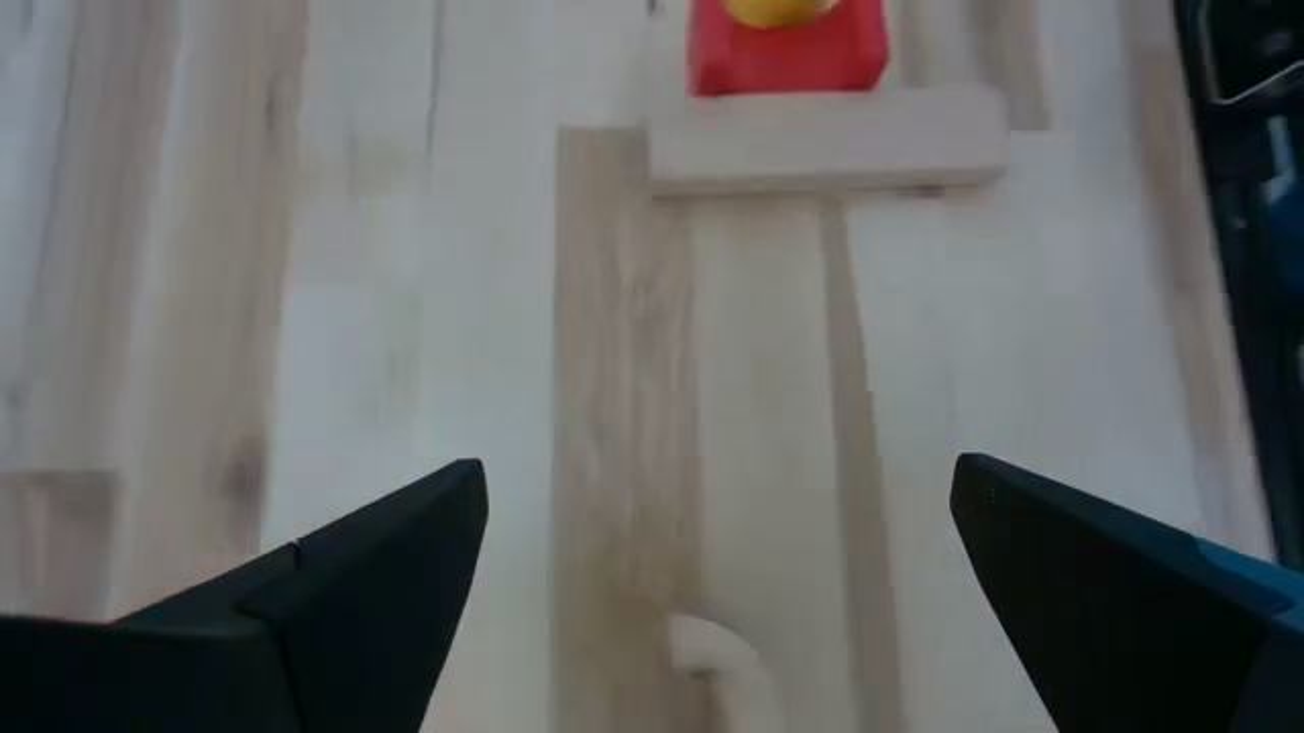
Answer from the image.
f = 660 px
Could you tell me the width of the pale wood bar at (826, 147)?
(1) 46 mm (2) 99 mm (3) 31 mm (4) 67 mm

(3)

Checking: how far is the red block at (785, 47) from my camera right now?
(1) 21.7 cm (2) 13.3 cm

(1)

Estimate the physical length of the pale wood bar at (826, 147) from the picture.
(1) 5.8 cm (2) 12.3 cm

(2)

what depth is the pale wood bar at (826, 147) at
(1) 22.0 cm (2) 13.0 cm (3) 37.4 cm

(1)

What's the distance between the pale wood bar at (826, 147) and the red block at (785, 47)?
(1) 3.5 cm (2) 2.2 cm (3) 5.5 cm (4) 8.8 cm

(1)

